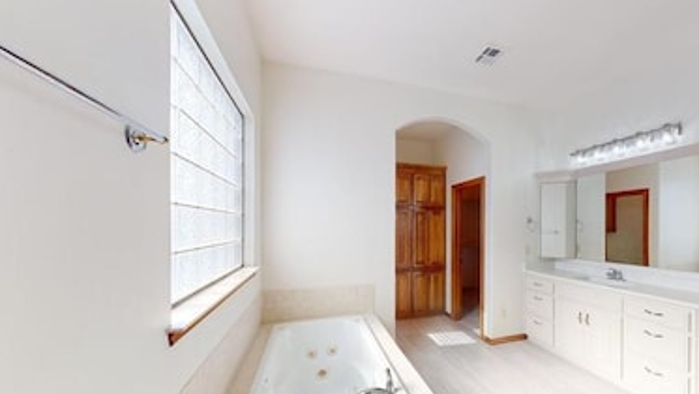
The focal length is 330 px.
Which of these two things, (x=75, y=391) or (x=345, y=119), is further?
(x=345, y=119)

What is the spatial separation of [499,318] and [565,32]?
2.51m

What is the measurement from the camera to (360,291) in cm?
277

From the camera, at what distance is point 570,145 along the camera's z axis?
9.88 feet

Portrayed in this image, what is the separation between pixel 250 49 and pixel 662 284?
3485 mm

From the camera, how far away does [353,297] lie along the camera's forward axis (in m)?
2.75

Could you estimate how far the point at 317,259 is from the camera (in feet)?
9.04

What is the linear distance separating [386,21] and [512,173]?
2.02 meters

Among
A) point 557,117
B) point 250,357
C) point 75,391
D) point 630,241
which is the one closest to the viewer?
point 75,391

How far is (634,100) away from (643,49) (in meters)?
0.45

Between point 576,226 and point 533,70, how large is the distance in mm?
1556

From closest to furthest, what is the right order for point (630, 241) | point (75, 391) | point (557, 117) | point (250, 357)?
point (75, 391) < point (250, 357) < point (630, 241) < point (557, 117)

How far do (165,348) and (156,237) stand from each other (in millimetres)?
320

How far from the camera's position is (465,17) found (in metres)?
2.09

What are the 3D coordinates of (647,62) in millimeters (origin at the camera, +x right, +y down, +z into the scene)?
(2330, -1009, 2322)

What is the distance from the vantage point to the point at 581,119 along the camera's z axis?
291cm

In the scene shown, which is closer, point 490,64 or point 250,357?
point 250,357

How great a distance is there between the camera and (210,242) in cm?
171

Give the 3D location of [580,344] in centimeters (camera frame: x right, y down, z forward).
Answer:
(202, 127, 243)

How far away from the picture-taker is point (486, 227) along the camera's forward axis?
3173mm

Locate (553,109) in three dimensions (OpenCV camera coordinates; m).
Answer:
(2.18, -0.87, 3.22)

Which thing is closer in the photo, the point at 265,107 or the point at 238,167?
the point at 238,167

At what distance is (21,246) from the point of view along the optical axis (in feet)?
1.88
